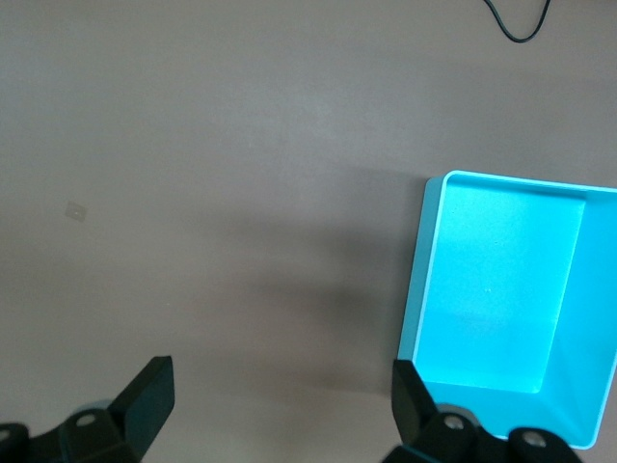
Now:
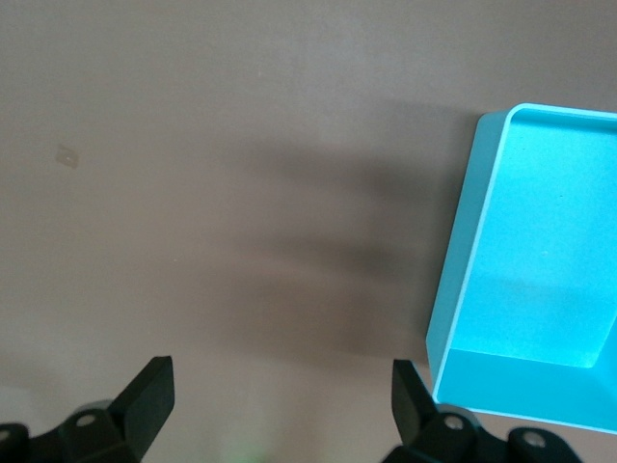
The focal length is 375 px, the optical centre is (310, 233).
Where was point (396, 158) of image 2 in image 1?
[362, 213]
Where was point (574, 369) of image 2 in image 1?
[523, 395]
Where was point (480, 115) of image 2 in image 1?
[427, 179]
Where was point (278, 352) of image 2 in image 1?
[260, 391]
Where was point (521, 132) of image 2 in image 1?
[456, 192]
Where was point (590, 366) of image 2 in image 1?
[537, 391]
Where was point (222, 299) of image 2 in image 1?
[210, 340]
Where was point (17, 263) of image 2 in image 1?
[13, 311]
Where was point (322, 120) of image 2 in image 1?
[301, 182]
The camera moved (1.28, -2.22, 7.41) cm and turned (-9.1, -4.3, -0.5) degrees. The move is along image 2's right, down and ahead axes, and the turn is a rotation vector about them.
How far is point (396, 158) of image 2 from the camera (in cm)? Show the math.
In image 1: (362, 213)
Lens distortion: small
With the camera's turn undone = (362, 213) rotated by (9.1, 4.3, 0.5) degrees = (393, 152)
Disparity in y = 152 - 158 = -6 px, too small to triangulate
Depth ~ 42.8 cm
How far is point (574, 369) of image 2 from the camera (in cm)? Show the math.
In image 1: (523, 395)
Lens distortion: small
With the camera's turn undone = (523, 395) rotated by (9.1, 4.3, 0.5) degrees = (548, 336)
Disparity in y = 336 - 369 = -33 px
Pixels from centre = 336 - 233 = 103 px
Depth = (focal length * move down - pixels from centre * move ahead) / disparity = (375 * (-2.22) - 103 * 7.41) / (-33) = (-832.5 - 763.23) / (-33) = -1595.73 / (-33) = 48.4 cm
